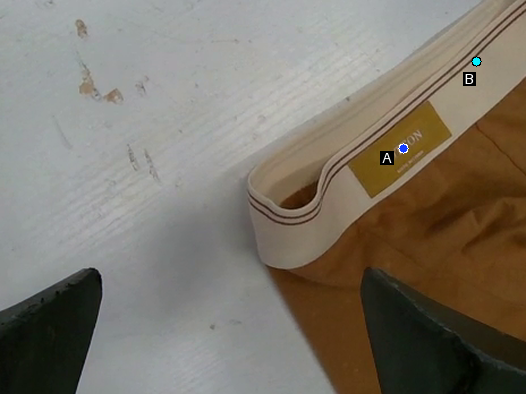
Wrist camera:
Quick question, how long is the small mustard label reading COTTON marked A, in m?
I'd guess 0.057 m.
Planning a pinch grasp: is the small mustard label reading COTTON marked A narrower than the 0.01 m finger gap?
no
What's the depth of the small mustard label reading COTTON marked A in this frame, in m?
0.239 m, roughly.
